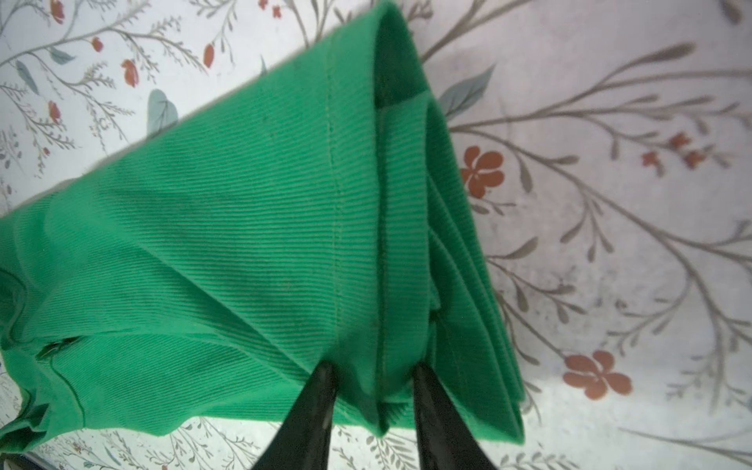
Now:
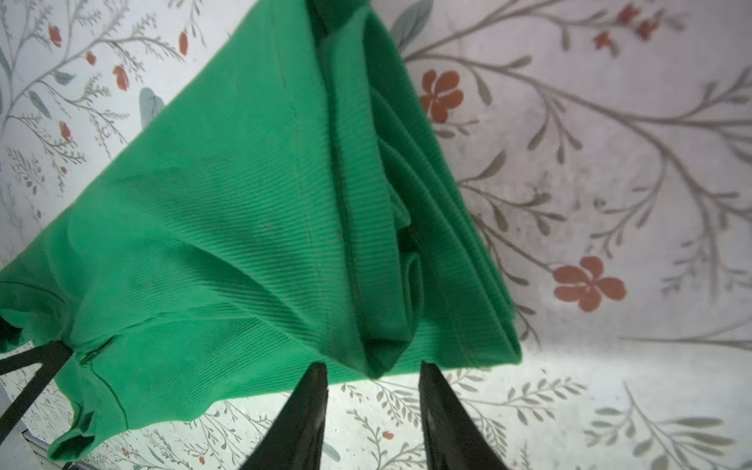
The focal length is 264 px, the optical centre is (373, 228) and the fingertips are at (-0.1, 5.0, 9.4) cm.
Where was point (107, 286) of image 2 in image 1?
[83, 286]
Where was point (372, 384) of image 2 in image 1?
[363, 428]
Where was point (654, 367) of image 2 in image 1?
[647, 460]
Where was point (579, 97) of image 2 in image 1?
[619, 205]
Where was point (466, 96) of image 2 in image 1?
[507, 179]
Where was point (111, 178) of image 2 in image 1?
[105, 185]
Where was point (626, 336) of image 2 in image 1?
[625, 428]
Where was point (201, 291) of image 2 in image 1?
[198, 324]
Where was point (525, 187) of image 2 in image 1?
[551, 275]
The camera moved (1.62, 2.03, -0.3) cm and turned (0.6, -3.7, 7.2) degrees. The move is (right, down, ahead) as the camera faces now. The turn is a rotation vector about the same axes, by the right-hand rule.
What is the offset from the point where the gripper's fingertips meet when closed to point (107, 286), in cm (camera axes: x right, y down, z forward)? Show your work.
Same point in image 1: (83, 286)
Lens distortion: small
Without the rotation = (83, 286) rotated by (-0.6, 3.7, -7.2) degrees = (126, 318)
Shift in y = 318 − 286 = 32 px
Pixels from centre = 318 − 228 = 90 px
Depth = (focal length × move down − pixels from centre × move ahead) ÷ shift = (264 × 2.03 − 90 × (-0.3)) ÷ 32 = (535.92 − (-27)) ÷ 32 = 562.92 ÷ 32 = 17.6 cm
Right of the camera ≈ -17.9 cm
Down from the camera ≈ 3.6 cm
From the fingertips = (right, down, depth) − fingertips = (-17.9, 3.6, 17.6) − (-0.1, 5.0, 9.4) = (-17.8, -1.4, 8.2) cm
If I closed now, would that point be between the fingertips? no
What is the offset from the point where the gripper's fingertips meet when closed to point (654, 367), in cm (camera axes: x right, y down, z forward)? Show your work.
Same point in image 1: (647, 460)
Lens distortion: small, but non-square pixels can throw off triangulation
Estimated depth ≈ 8.7 cm
Right of the camera ≈ 9.4 cm
Down from the camera ≈ 4.3 cm
From the fingertips = (right, down, depth) − fingertips = (9.4, 4.3, 8.7) − (-0.1, 5.0, 9.4) = (9.5, -0.7, -0.7) cm
If I closed now, would that point be between the fingertips? no
